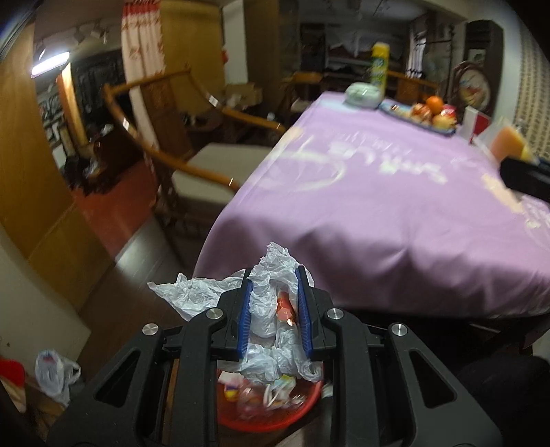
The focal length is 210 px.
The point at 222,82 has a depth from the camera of 2.10 m.
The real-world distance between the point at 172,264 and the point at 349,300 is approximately 1.15 m.
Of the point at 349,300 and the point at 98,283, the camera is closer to the point at 349,300.
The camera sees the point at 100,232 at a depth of 1.53 m.
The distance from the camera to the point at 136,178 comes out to 2.26 m.
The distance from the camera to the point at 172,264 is 1.12 m.
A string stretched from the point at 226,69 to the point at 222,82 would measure 0.20 m.
